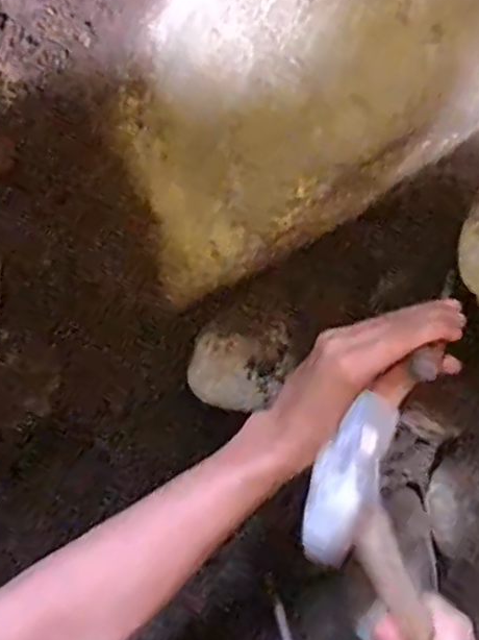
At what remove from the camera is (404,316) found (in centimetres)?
45.5

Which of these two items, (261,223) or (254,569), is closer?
(261,223)

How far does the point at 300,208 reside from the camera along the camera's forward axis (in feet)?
1.54

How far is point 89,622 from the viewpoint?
39.1 centimetres

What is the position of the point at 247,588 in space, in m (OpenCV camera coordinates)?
(0.007, 0.241, 0.611)

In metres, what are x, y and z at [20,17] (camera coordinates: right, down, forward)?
(-0.179, -0.248, 0.534)

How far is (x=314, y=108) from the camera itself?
1.371ft

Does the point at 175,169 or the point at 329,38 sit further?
the point at 175,169

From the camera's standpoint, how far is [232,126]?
0.46 m

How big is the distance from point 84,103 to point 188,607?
45.1 centimetres

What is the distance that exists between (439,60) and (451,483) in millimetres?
353

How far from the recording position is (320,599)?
0.60m

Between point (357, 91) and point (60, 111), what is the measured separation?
277mm

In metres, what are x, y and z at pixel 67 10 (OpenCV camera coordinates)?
(-0.144, -0.258, 0.544)

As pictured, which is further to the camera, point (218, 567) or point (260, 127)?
point (218, 567)

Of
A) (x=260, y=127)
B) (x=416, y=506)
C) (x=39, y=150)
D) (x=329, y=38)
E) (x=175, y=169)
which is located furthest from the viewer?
(x=416, y=506)

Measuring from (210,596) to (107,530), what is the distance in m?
0.23

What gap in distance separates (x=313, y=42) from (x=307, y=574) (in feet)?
1.48

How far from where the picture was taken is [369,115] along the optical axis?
41.2cm

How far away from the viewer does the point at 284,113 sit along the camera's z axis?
0.43 meters

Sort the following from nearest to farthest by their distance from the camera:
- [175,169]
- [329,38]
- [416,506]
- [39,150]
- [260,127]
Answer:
[329,38] < [260,127] < [175,169] < [39,150] < [416,506]

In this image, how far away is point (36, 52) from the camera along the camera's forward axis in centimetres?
55.6

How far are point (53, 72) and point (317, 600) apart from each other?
1.688 feet
